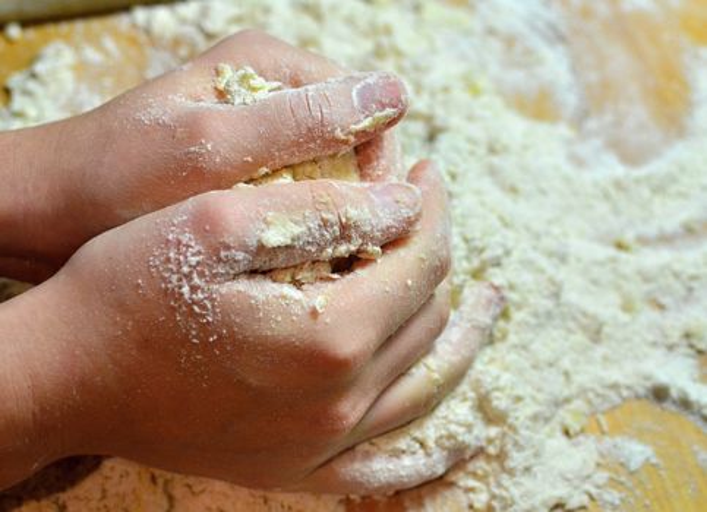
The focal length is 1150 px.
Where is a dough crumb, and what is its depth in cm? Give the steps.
Position in the image: (243, 85)
Edges: (215, 79), (280, 88)
Apparent size = sqrt((280 - 215)^2 + (88 - 79)^2) = 66 px
True size: about 1.8 cm
Distance from the camera = focal length * true size / apparent size = 1150 * 1.8 / 66 = 31.4 cm
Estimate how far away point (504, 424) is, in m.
0.34
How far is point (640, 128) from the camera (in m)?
0.42
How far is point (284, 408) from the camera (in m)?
0.30
